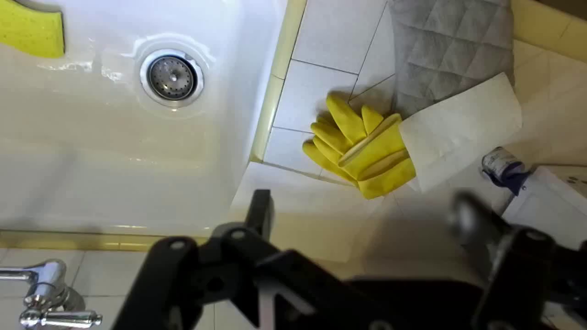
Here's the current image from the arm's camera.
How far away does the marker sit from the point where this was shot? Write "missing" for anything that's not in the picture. missing
What's the distance from my viewpoint to the grey quilted cloth? Write "missing" for anything that's not in the picture. Measured from the camera, the grey quilted cloth is 0.475 meters away.
Where in the image do you see the white sheet, and how far from the camera (in meters)? Write "missing" for anything that's not in the picture. 460,128, 0.530 meters
What's the camera's distance to the drain? Write "missing" for anything that's not in the picture. From the viewpoint of this photo, the drain is 0.633 meters away.
